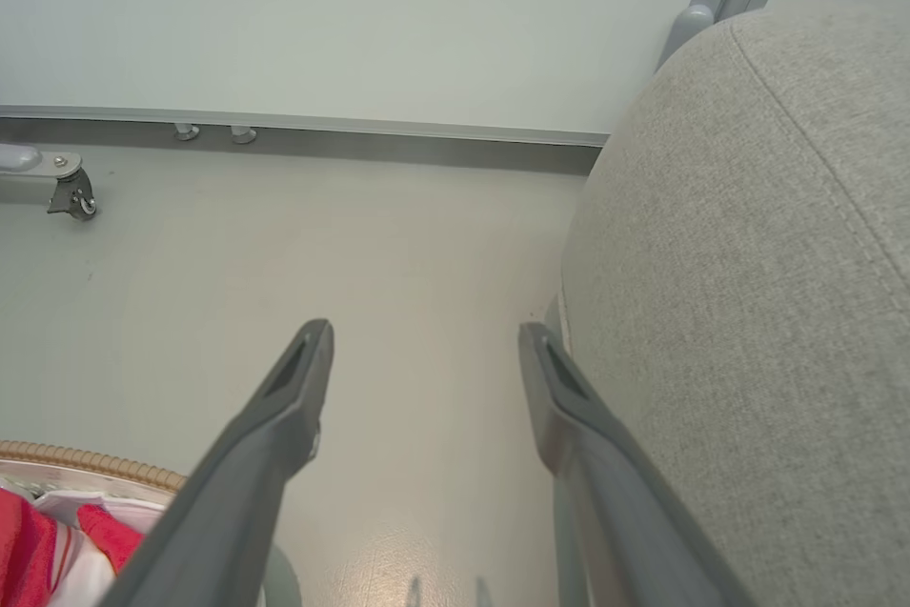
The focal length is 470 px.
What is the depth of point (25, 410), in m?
0.493
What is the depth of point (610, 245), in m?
0.300
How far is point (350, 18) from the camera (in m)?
0.545
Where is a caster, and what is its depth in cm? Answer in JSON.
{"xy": [70, 200], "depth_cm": 62.9}
